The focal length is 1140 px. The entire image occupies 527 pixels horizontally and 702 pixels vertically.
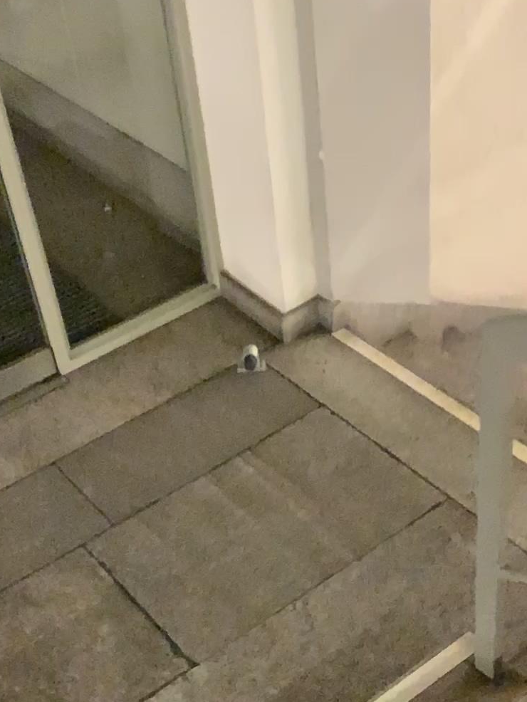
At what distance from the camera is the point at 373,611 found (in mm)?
2832

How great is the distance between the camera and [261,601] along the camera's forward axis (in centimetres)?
289

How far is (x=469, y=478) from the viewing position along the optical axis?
3099mm

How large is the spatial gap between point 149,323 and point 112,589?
1159mm

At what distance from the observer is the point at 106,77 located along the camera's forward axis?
4280mm

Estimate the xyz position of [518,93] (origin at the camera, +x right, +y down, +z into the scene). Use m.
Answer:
(0.88, -0.89, 3.98)

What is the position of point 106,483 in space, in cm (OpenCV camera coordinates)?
(-46, 39, 331)

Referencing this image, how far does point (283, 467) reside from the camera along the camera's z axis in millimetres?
3293

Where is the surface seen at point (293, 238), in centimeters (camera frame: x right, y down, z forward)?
(9, -35, 360)

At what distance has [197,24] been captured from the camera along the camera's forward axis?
3331 mm

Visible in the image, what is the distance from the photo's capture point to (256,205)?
3.67 m

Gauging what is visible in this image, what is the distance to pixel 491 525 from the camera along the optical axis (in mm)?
2320

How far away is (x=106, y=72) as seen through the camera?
426cm
